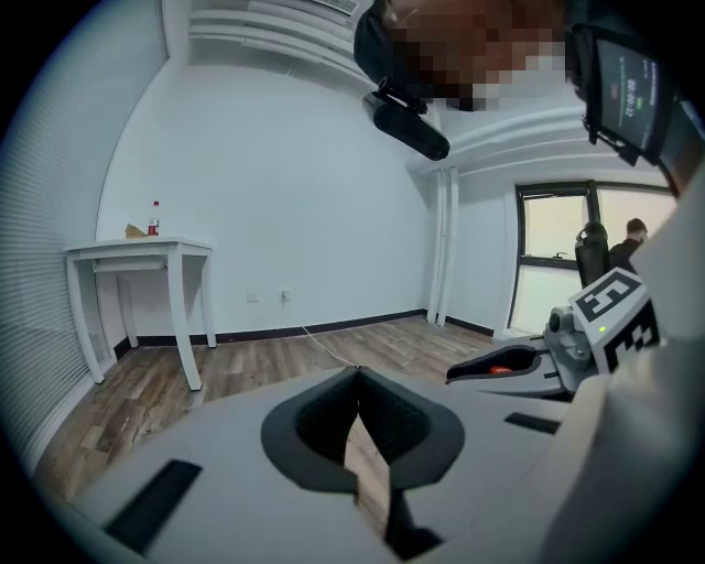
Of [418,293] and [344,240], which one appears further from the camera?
[418,293]

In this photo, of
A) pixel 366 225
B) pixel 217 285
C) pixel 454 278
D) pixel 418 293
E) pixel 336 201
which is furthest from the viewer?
pixel 418 293

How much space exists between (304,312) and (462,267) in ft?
6.070

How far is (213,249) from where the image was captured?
978 millimetres

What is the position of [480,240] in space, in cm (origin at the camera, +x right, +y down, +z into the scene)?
(144.6, -49.6, 161.9)

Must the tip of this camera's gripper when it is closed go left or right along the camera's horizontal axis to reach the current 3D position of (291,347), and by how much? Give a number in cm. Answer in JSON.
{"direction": "left", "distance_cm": 49.8}

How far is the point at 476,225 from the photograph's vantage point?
1.646 metres

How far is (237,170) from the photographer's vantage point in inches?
37.69

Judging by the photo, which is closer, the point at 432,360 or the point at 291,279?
the point at 432,360

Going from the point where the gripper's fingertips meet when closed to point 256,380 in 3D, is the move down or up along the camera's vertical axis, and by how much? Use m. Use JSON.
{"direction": "down", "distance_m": 0.485}

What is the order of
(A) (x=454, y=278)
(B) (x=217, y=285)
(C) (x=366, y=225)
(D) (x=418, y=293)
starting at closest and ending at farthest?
(B) (x=217, y=285) → (C) (x=366, y=225) → (A) (x=454, y=278) → (D) (x=418, y=293)

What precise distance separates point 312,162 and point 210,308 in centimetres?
145.3

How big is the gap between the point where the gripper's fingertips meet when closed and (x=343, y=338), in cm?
139.6

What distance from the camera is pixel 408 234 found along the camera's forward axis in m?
1.961

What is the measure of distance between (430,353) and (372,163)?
6.351 ft

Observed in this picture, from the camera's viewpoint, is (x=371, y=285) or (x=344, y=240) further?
(x=371, y=285)

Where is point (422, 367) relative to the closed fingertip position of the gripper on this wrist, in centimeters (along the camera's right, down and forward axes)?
(45.9, 52.8, 92.7)

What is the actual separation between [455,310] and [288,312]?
1.911 meters

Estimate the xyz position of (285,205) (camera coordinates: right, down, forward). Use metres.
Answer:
(-0.555, -0.630, 1.209)

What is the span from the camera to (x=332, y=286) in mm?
1531

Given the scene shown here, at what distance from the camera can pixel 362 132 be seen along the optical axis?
4.728 ft

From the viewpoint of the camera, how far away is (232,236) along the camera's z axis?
1041 millimetres

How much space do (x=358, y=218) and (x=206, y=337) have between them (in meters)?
1.682

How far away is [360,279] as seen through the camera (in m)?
1.687

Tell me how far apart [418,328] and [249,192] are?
2.058m

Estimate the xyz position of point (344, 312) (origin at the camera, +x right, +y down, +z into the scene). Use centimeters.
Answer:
(-10.8, 28.6, 163.9)

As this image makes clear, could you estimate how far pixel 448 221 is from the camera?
6.035 ft
